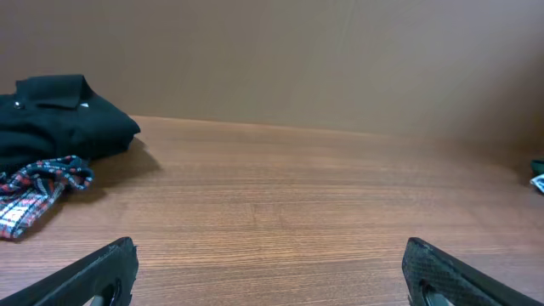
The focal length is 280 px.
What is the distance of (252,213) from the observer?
1.217ft

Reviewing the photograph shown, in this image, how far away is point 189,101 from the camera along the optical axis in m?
0.58

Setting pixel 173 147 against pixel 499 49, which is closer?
pixel 173 147

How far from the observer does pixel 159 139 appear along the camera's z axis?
49.9 centimetres

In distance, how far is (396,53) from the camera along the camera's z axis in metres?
0.61

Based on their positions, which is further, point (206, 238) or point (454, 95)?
point (454, 95)

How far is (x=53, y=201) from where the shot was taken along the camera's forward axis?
0.31 m

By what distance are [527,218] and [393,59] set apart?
15.44 inches

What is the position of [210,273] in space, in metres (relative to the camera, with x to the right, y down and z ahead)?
(-0.064, 0.123, 0.282)

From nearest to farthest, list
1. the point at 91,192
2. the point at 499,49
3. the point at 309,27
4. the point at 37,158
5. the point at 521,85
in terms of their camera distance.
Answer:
the point at 37,158, the point at 91,192, the point at 309,27, the point at 499,49, the point at 521,85

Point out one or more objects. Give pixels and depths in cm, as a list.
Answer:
- polo (59, 123): 33.1 cm
- plaid cloth (35, 187): 31.1 cm
- brown wall (280, 59): 57.2 cm

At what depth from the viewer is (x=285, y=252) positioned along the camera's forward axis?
323 millimetres

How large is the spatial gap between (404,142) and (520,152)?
38.7cm

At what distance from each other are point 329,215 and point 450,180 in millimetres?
319

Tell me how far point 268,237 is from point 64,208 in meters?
0.24

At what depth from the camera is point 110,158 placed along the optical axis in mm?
424

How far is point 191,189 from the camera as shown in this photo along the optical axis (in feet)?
1.29

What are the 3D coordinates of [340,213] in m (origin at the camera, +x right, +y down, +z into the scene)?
(0.098, 0.087, 0.403)
